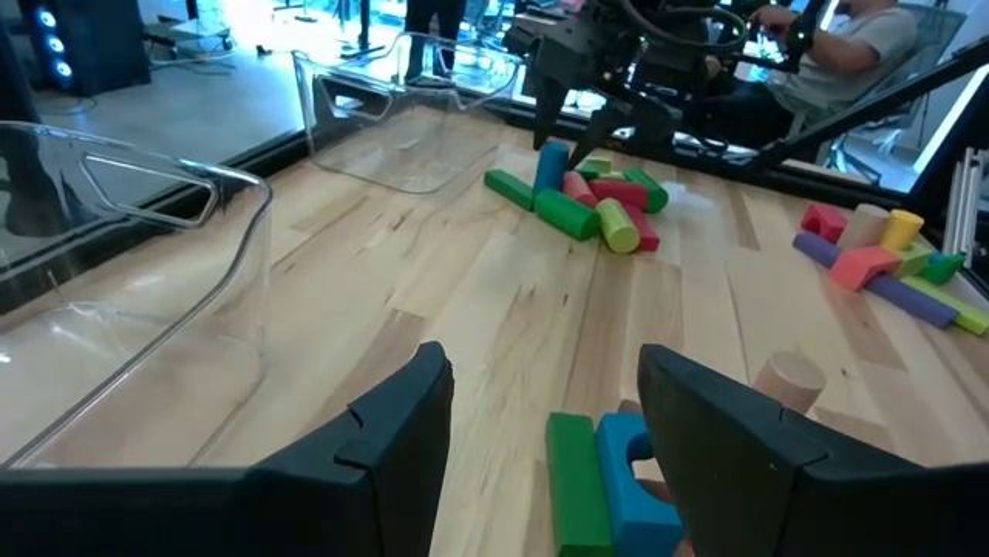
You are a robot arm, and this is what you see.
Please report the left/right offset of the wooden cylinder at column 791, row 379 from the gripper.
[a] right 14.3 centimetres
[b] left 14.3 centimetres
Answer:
[a]
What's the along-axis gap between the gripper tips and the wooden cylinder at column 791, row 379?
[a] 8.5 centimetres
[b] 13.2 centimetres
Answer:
[b]
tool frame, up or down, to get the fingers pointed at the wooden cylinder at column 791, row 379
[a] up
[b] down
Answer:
[b]
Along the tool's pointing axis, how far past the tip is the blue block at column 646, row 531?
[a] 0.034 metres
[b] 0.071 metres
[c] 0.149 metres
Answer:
[b]
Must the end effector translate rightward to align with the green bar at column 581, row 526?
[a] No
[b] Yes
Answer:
[b]
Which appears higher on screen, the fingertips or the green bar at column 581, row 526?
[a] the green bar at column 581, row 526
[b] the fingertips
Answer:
[b]
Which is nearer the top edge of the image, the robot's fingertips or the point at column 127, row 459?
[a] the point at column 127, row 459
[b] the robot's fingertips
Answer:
[b]
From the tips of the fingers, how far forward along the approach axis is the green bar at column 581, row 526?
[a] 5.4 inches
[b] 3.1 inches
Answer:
[b]
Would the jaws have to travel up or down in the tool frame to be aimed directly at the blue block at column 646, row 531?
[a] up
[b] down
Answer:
[b]
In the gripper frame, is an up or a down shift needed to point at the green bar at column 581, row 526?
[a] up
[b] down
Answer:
[b]
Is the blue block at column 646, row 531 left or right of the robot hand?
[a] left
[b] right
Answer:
[b]
